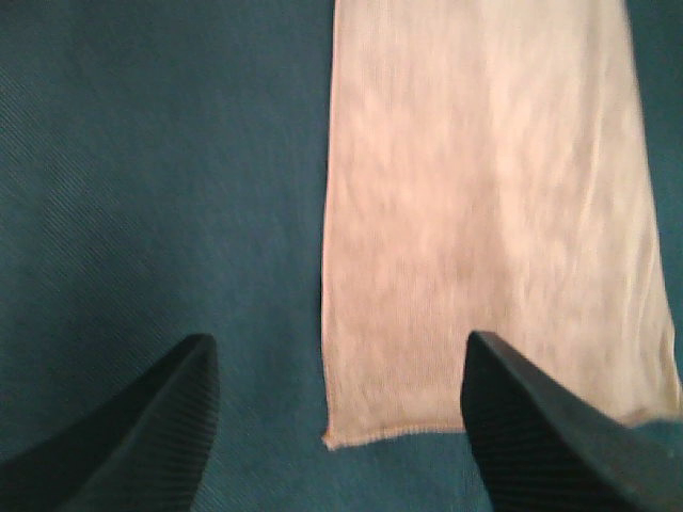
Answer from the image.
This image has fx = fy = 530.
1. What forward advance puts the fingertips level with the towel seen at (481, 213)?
Around 10.4in forward.
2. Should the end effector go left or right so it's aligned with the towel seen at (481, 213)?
Pretty sure it's right.
